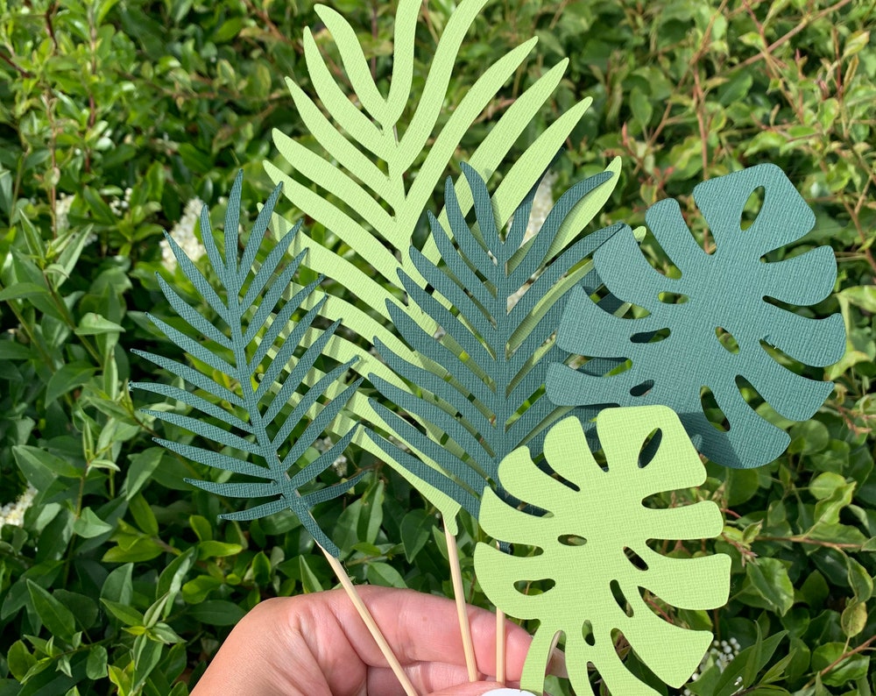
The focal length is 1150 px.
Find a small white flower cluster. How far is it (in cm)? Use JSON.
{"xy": [185, 236], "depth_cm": 45.4}
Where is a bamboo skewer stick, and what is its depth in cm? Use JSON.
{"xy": [460, 604], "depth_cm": 29.5}
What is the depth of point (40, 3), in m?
0.472
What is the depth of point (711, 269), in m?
0.266
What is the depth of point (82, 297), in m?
0.425
